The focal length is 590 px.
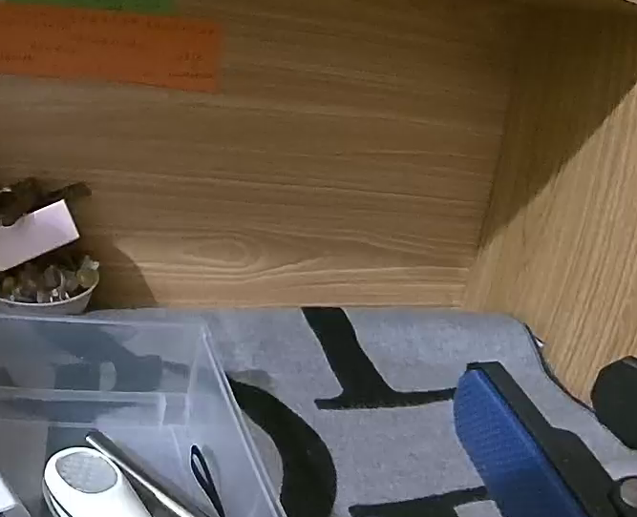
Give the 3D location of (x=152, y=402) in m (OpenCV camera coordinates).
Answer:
(-0.109, 0.099, 0.377)

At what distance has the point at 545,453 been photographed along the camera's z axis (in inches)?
3.42

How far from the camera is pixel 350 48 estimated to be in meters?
0.519

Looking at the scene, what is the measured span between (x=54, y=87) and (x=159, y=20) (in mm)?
106

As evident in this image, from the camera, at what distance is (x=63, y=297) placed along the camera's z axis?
0.425 m

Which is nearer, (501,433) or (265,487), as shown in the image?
(501,433)

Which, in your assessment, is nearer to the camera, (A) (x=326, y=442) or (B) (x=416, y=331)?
(A) (x=326, y=442)

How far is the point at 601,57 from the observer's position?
47.1 cm

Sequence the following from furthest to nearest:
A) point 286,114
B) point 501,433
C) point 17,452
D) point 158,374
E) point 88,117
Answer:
point 286,114
point 88,117
point 158,374
point 17,452
point 501,433

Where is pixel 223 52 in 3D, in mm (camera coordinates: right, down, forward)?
(-79, -178, 482)

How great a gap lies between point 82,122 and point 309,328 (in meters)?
0.273

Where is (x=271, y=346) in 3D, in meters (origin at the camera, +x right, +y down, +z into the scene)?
(-0.038, 0.075, 0.494)

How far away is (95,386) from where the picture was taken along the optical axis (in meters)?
0.358

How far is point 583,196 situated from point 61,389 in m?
0.461

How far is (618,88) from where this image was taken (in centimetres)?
45.6

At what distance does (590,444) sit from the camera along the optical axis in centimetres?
43.4

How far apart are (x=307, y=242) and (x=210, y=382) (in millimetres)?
267

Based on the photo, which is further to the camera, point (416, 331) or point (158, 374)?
point (416, 331)

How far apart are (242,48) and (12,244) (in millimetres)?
256

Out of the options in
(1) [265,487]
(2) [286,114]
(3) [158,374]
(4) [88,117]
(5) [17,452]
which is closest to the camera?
(1) [265,487]

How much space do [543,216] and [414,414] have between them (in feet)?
0.791

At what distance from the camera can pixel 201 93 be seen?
0.490 metres

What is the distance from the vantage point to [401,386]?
0.486 metres
